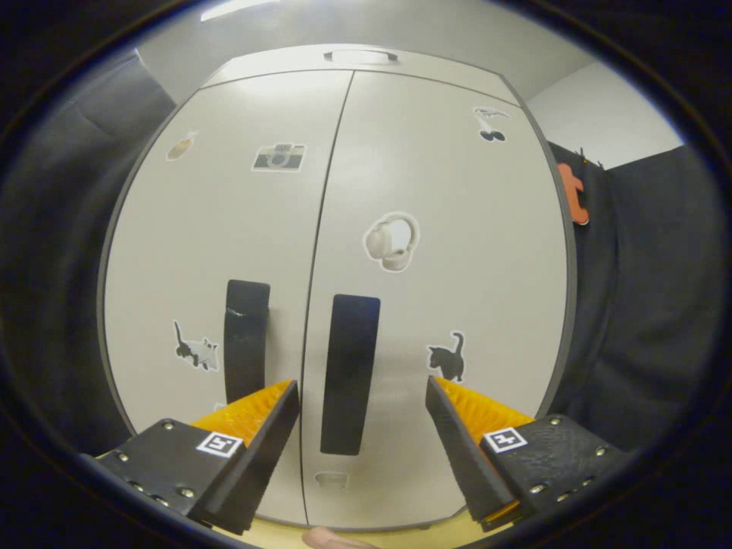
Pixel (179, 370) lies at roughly 16.9 cm from the camera.
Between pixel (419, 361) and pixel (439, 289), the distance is 7.0 cm.
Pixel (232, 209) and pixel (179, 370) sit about 18.6 cm from each other.
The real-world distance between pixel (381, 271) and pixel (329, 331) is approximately 6.8 cm.
